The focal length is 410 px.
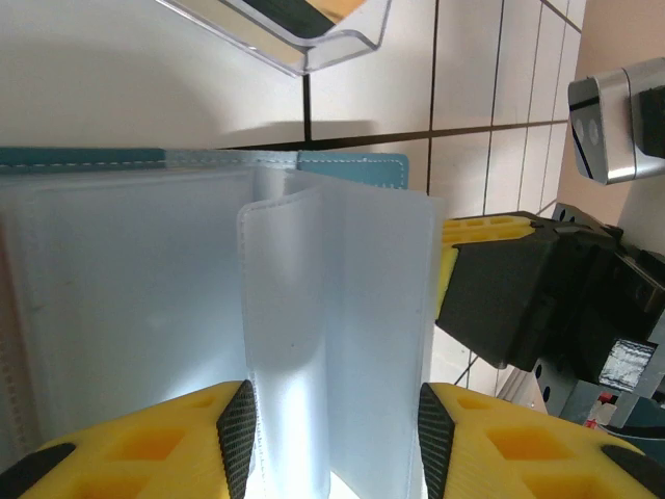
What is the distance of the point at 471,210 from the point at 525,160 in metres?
0.14

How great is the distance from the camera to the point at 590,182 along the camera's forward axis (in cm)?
56.0

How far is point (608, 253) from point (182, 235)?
0.15 metres

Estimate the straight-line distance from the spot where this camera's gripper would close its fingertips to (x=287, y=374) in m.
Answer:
0.02

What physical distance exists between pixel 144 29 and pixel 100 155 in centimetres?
3.2

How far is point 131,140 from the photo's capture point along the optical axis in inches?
3.87

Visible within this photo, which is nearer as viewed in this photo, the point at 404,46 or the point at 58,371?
the point at 58,371

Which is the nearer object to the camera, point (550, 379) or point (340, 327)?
point (340, 327)

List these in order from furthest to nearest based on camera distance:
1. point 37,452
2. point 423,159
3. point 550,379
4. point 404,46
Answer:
point 423,159
point 404,46
point 550,379
point 37,452

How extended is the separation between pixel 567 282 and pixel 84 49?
0.17 m

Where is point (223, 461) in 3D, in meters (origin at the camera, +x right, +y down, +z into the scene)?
(-0.019, 0.037, 0.072)

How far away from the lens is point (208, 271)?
0.387 feet

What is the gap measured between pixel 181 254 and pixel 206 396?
44 millimetres

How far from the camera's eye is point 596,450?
0.201 feet

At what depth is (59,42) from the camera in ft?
0.27

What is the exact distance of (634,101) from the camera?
139mm

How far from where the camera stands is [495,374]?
1.443 ft

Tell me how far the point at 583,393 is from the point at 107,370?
0.503ft

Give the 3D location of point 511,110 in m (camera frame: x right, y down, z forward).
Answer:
(0.144, -0.112, 0.325)

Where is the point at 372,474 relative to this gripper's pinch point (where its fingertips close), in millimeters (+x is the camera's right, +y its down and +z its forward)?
(11, 30, 25)

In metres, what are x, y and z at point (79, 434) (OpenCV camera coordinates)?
(-0.041, 0.030, 0.067)

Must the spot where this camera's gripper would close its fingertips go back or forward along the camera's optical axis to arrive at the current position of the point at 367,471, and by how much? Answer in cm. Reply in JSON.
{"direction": "forward", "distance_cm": 2.6}

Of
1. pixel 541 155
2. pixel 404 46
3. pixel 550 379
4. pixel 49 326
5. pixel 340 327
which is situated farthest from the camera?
pixel 541 155

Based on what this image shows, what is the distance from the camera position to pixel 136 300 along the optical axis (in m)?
0.10

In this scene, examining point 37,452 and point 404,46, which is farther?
point 404,46

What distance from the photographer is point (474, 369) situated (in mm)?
370

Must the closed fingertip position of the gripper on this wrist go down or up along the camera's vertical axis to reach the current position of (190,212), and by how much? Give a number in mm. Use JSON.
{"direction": "up", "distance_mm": 45}
